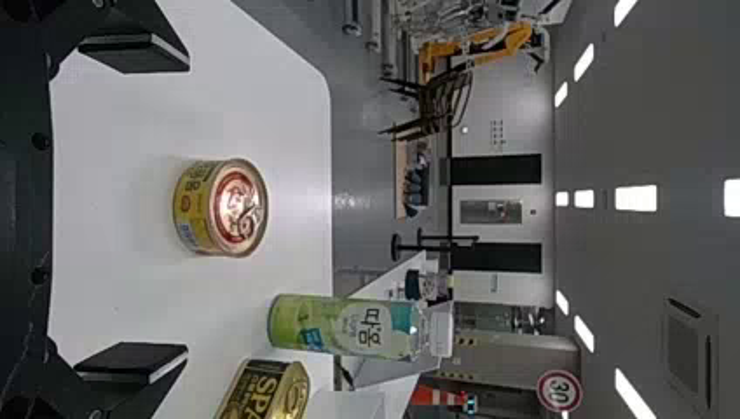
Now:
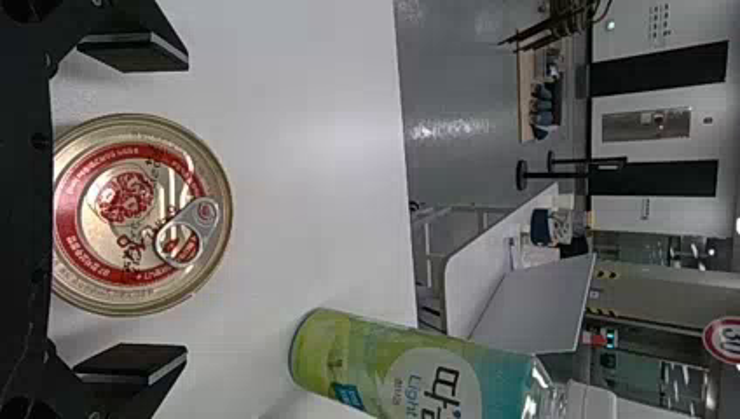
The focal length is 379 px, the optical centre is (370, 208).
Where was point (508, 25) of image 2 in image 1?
[388, 118]
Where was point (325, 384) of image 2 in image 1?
[295, 333]
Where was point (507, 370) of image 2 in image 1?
[402, 307]
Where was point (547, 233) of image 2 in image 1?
[417, 290]
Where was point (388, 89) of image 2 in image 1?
[325, 161]
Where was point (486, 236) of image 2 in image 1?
[371, 286]
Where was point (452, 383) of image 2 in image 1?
[376, 314]
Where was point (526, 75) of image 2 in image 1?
[401, 161]
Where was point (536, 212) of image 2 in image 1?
[409, 272]
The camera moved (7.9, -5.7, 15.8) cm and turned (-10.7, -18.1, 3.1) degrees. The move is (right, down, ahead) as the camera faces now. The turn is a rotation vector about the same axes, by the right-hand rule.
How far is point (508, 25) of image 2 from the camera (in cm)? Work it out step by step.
Same point in image 1: (388, 118)
Lens distortion: small
Without the rotation = (388, 118) rotated by (10.7, 18.1, -3.1) degrees = (512, 24)
Parallax in x = 512 - 508 = 4 px, too small to triangulate
Estimated depth ≈ 353.5 cm
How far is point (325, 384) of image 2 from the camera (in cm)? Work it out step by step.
Same point in image 1: (295, 333)
Lens distortion: small
Without the rotation = (295, 333) rotated by (10.7, 18.1, -3.1) degrees = (421, 257)
Parallax in y = 257 - 384 = -127 px
Pixels from centre = 257 - 208 = 49 px
Depth = (focal length * move down - pixels from centre * move ahead) / parallax = (379 * (-5.7) - 49 * 15.8) / (-127) = (-2160.3 - 774.2) / (-127) = -2934.5 / (-127) = 23.1 cm
